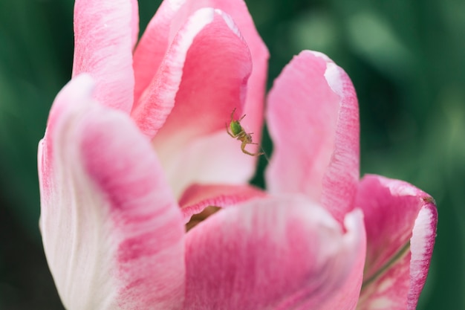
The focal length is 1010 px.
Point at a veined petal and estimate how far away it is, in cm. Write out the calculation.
Pixel: (200, 103)
Edges: (179, 195), (207, 8)
Size in the image = √((207 − 179)² + (195 − 8)²) = 189 px
Actual size ≈ 3.3 cm
Depth = focal length × actual size ÷ size in the image = 1010 × 3.3 ÷ 189 = 17.6 cm
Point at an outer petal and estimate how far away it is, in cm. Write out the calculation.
Pixel: (315, 132)
Edges: (306, 50), (339, 220)
Size in the image = √((339 − 306)² + (220 − 50)²) = 173 px
Actual size ≈ 3.2 cm
Depth = focal length × actual size ÷ size in the image = 1010 × 3.2 ÷ 173 = 18.7 cm
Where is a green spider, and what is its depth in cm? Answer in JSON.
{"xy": [241, 134], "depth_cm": 18.1}
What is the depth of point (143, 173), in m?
0.14
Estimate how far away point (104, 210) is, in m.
0.14
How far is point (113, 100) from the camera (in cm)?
15.9
